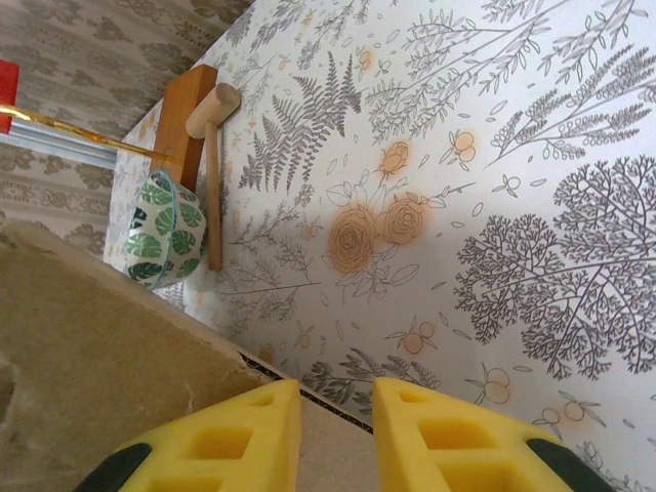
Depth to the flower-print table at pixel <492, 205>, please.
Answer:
around 18.9 cm
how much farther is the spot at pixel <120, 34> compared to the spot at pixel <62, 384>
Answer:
around 42.1 cm
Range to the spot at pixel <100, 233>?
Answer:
around 79.2 cm
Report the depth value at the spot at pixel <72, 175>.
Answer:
around 77.1 cm
